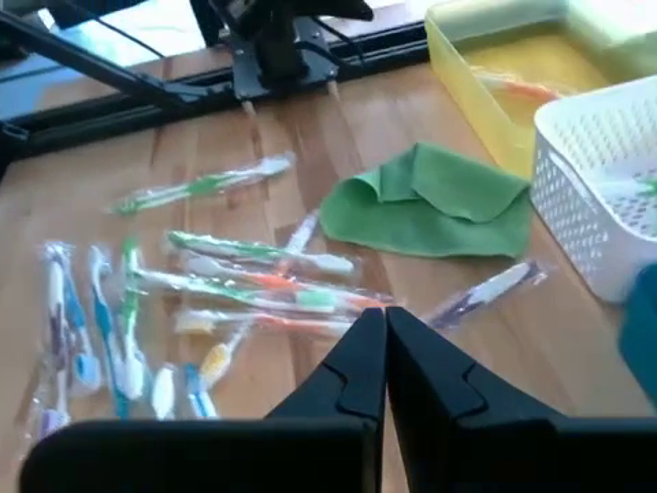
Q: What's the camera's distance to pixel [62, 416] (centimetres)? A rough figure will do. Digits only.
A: 32
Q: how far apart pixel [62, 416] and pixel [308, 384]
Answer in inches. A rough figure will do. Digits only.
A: 13
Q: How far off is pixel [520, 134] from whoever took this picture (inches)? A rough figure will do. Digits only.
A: 14
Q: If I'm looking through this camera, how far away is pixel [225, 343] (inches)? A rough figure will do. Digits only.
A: 13
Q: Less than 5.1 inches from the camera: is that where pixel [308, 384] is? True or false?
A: True
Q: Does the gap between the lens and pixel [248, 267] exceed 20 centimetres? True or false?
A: True
